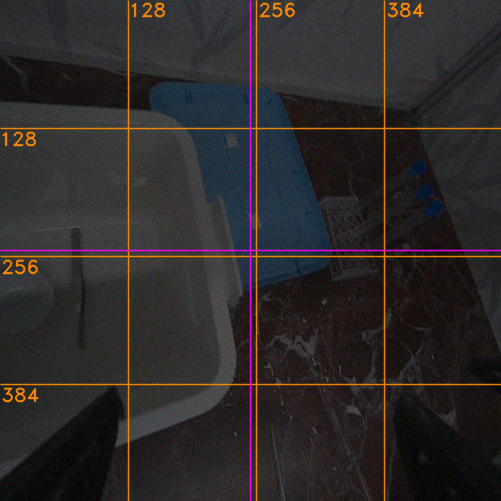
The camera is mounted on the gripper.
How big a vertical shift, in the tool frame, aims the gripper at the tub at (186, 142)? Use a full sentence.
The up/down move of the end effector in its own frame that lines it up with the tub at (186, 142) is 5.4 centimetres up.
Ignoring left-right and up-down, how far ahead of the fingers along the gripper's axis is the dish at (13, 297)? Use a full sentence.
In the gripper's forward direction, the gap from the tips to the dish at (13, 297) measures 19.2 centimetres.
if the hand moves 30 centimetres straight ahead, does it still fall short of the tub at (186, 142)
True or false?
false
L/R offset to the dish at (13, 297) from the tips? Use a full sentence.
The side-to-side move that centers the gripper on the dish at (13, 297) is 25.8 centimetres to the left.
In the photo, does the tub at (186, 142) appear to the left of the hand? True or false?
true
